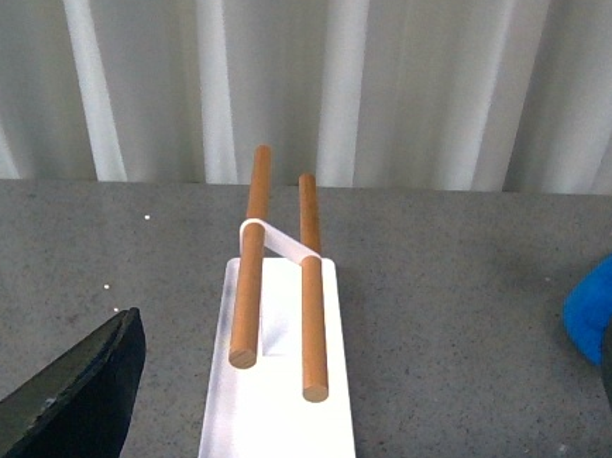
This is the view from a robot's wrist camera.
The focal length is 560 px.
The picture puts the white corrugated wall near <316, 10> at a depth of 62.3 centimeters.
In the depth comparison of point <595, 169> and point <395, 378>, the closer one is point <395, 378>.
The camera is separated from point <181, 261> by 59.1 centimeters.
From the viewpoint of this photo, point <408, 244> is 63.2 centimeters away.
The camera depth at point <105, 446> is 8.7 centimeters.
Comparing point <470, 330> and point <157, 76>, the more distant object is point <157, 76>.
